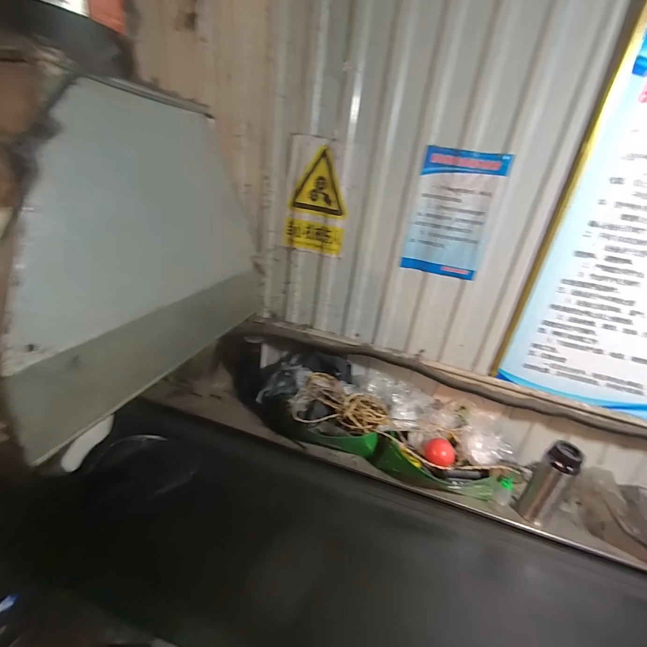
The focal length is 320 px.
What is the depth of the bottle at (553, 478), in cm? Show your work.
Edges: (573, 444), (526, 522)
Real size: about 24.2 cm
Size in pixels = sqrt((573 - 526)^2 + (522 - 444)^2) = 91 px
Depth = focal length * real size / size in pixels = 320 * 24.2 / 91 = 85.1 cm
